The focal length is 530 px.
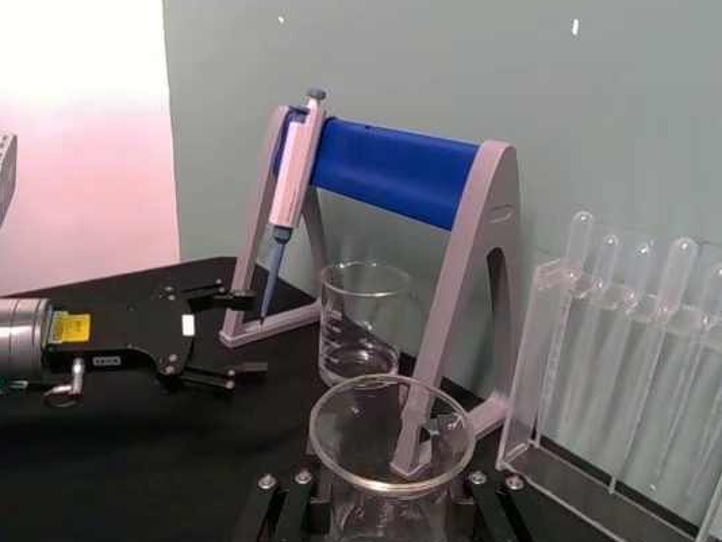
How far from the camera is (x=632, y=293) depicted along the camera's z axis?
36.5cm

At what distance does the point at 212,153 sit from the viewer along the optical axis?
926 millimetres

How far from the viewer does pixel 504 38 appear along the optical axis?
1.498 ft

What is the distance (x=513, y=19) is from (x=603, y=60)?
0.299 feet

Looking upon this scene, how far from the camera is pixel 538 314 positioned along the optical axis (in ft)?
1.340

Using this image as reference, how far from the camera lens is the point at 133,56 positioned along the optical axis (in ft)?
3.119

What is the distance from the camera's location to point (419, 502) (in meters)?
0.137

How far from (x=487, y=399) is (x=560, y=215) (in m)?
0.194

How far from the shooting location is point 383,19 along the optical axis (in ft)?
1.838

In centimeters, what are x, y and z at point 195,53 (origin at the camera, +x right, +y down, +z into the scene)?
(-28.1, -37.0, 89.9)

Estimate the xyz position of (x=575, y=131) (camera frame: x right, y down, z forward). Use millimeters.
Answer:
(173, -112, 426)

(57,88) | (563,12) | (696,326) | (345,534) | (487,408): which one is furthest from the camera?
(57,88)

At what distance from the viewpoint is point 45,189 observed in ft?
3.100

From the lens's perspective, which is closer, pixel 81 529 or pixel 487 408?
pixel 81 529

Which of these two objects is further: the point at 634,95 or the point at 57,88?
the point at 57,88

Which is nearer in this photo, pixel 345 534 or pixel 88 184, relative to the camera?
pixel 345 534

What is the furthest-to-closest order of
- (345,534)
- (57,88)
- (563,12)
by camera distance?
(57,88), (563,12), (345,534)

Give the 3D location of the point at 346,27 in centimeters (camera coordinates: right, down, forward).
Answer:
(-1.6, -27.8, 60.5)

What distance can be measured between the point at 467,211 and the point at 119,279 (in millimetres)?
571

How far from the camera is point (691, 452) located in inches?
15.84

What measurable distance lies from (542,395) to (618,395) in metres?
0.061

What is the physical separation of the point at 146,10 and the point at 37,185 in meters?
0.368

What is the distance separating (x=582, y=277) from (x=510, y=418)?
0.133 meters
